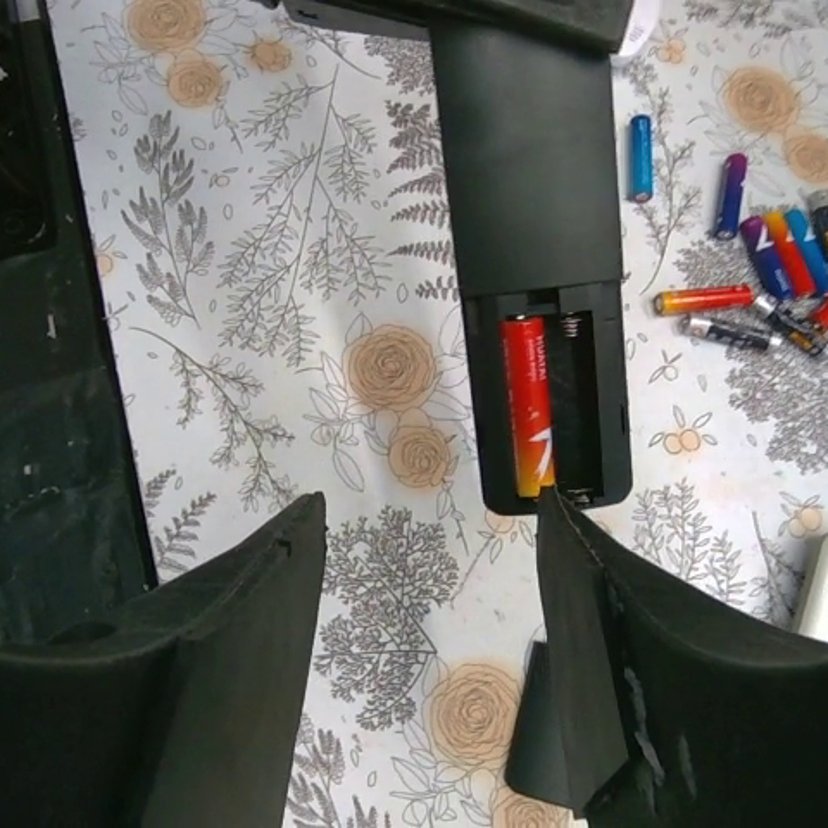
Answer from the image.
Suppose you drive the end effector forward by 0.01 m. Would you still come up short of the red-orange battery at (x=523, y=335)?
yes
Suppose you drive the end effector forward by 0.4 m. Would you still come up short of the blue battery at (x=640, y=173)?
no
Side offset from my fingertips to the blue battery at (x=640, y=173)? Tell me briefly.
About 0.097 m right.
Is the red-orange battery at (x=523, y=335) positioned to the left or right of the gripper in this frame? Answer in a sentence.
It's right for the red-orange battery at (x=523, y=335).
